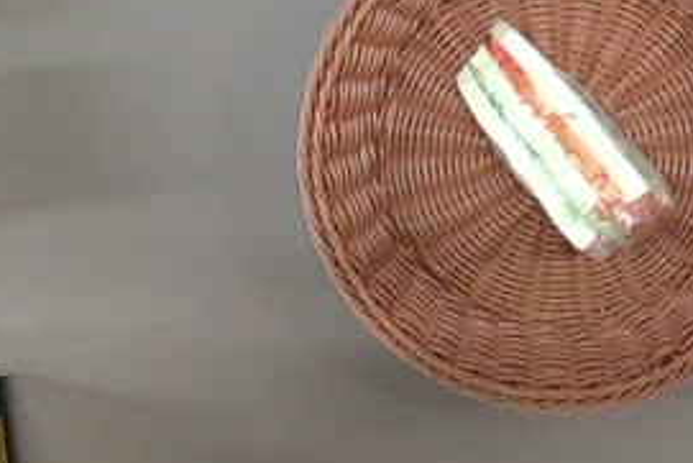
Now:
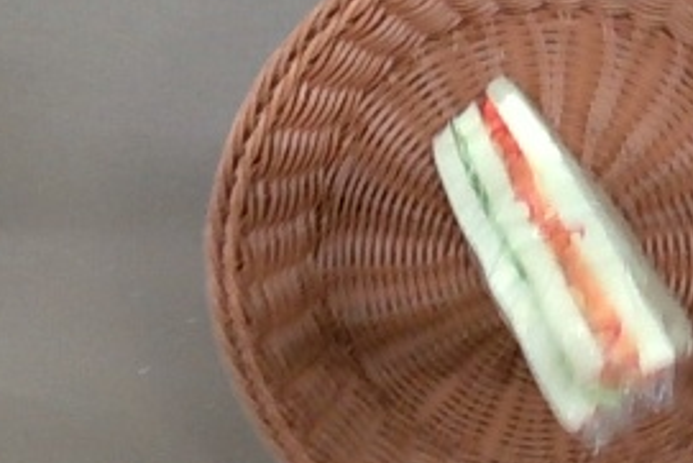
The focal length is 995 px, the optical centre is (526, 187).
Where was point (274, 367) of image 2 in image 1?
[361, 261]
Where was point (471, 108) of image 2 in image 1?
[481, 48]
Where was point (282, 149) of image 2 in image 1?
[345, 97]
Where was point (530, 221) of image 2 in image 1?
[534, 116]
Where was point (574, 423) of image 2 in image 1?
[583, 244]
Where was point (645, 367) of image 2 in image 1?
[629, 196]
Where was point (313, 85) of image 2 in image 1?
[362, 45]
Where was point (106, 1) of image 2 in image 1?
[196, 9]
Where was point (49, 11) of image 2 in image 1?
[154, 22]
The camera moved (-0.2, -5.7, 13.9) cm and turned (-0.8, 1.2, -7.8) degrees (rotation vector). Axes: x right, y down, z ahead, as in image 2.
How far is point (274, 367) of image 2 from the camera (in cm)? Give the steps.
Same point in image 1: (361, 261)
Lens distortion: small
Corrected for the turn = (361, 261) rotated by (0.8, -1.2, 7.8) degrees = (332, 223)
Parallax in y = 223 - 367 = -144 px
Pixels from centre = 223 - 187 = 36 px
Depth = (focal length · move down - pixels from centre · move ahead) / parallax = (995 · (-5.7) - 36 · 13.9) / (-144) = (-5671.5 - 500.4) / (-144) = -6171.9 / (-144) = 42.9 cm
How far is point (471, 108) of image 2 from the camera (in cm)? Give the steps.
Same point in image 1: (481, 48)
Lens distortion: small
Corrected for the turn = (481, 48) rotated by (0.8, -1.2, 7.8) degrees = (480, 27)
Parallax in y = 27 - 108 = -81 px
Pixels from centre = 27 - 187 = -160 px
Depth = (focal length · move down - pixels from centre · move ahead) / parallax = (995 · (-5.7) - (-160) · 13.9) / (-81) = (-5671.5 - (-2224)) / (-81) = -3447.5 / (-81) = 42.6 cm
